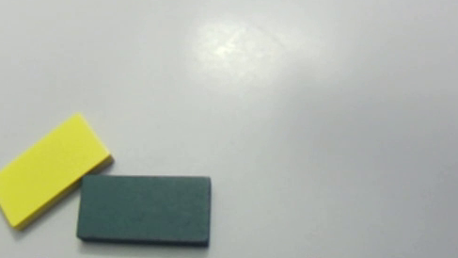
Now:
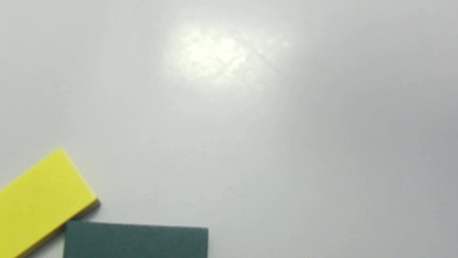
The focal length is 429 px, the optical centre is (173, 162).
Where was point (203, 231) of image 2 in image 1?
[206, 179]
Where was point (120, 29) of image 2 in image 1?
[133, 9]
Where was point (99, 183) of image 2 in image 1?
[112, 141]
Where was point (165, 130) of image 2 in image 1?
[173, 94]
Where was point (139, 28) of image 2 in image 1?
[150, 8]
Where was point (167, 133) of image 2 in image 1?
[175, 97]
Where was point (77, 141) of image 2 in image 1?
[94, 107]
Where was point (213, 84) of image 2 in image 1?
[217, 53]
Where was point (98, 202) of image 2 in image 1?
[111, 158]
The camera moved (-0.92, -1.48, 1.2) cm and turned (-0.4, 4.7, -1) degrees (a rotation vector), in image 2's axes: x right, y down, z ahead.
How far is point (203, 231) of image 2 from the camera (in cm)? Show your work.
Same point in image 1: (206, 179)
Lens distortion: small
With the camera's turn undone = (206, 179) rotated by (0.4, -4.7, 1) degrees = (170, 176)
Shift in y = 176 - 231 = -55 px
Pixels from centre = 176 - 162 = 14 px
Depth = (focal length * move down - pixels from centre * move ahead) / shift = (429 * (-1.48) - 14 * 1.2) / (-55) = (-634.92 - 16.8) / (-55) = -651.72 / (-55) = 11.8 cm
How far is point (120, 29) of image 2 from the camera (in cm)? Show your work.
Same point in image 1: (133, 9)
Lens distortion: too large to triangulate
Estimated depth ≈ 15.3 cm
